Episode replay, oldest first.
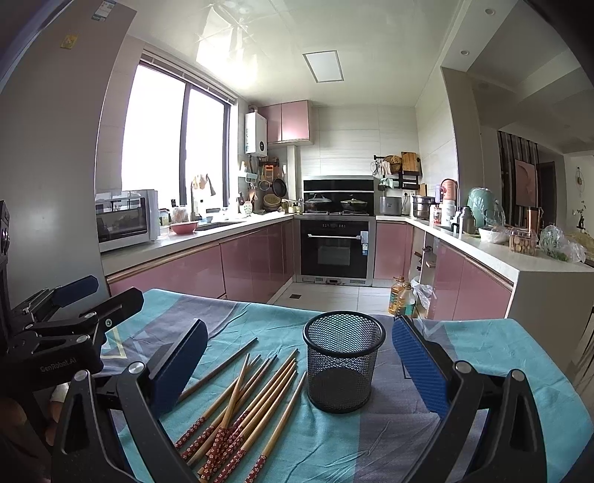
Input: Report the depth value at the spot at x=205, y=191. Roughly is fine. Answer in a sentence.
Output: The spot at x=205, y=191 has a depth from the camera of 5 feet.
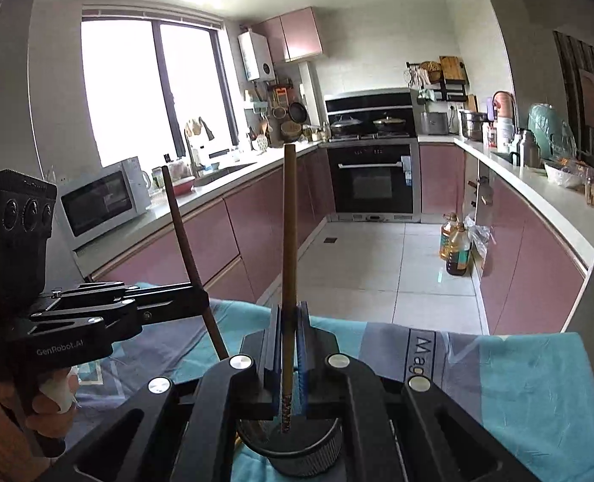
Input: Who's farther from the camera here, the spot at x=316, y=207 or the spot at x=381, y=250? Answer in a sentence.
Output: Depth comparison of the spot at x=316, y=207 and the spot at x=381, y=250: the farther is the spot at x=316, y=207.
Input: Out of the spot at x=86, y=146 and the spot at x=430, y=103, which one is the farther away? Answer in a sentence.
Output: Given the spot at x=86, y=146 and the spot at x=430, y=103, the farther one from the lens is the spot at x=430, y=103.
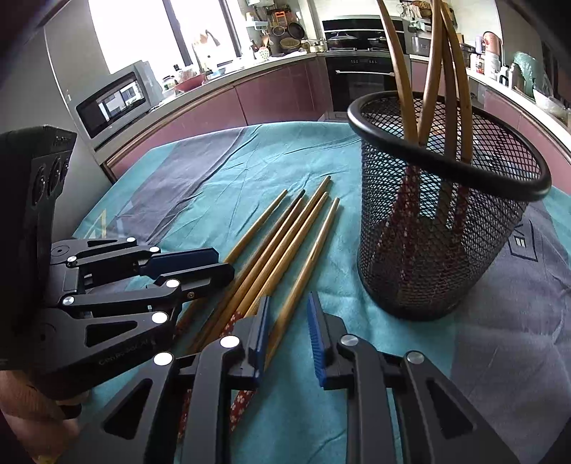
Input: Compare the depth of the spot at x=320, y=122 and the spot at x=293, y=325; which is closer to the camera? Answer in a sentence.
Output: The spot at x=320, y=122 and the spot at x=293, y=325 differ in depth, and the closer of them is the spot at x=293, y=325.
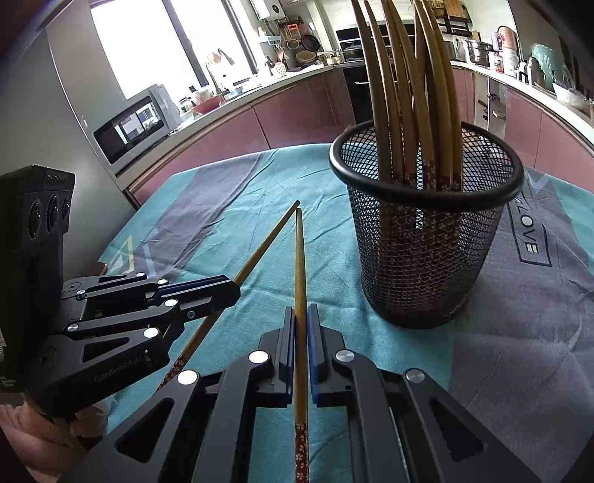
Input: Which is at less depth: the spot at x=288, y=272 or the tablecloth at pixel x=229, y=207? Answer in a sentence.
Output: Comparing how far the spot at x=288, y=272 and the tablecloth at pixel x=229, y=207 are from the camera, the nearer is the spot at x=288, y=272.
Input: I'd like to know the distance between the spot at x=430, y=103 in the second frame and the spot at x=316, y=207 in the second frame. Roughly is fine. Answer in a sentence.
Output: The 3D distance between the spot at x=430, y=103 in the second frame and the spot at x=316, y=207 in the second frame comes to 5 feet.
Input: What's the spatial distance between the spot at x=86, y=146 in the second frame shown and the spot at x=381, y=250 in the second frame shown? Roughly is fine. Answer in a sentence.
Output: The straight-line distance between the spot at x=86, y=146 in the second frame shown and the spot at x=381, y=250 in the second frame shown is 6 feet.
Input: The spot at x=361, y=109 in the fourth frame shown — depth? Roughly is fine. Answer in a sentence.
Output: Seen from the camera, the spot at x=361, y=109 in the fourth frame shown lies at a depth of 6 feet.
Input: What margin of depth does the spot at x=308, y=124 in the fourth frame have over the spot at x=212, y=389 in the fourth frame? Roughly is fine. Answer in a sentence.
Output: Behind the spot at x=212, y=389 in the fourth frame, at a greater camera distance, sits the spot at x=308, y=124 in the fourth frame, by 4 feet.
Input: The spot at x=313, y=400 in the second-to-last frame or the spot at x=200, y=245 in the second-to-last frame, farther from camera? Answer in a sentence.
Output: In terms of distance to the camera, between the spot at x=313, y=400 in the second-to-last frame and the spot at x=200, y=245 in the second-to-last frame the larger belongs to the spot at x=200, y=245 in the second-to-last frame.
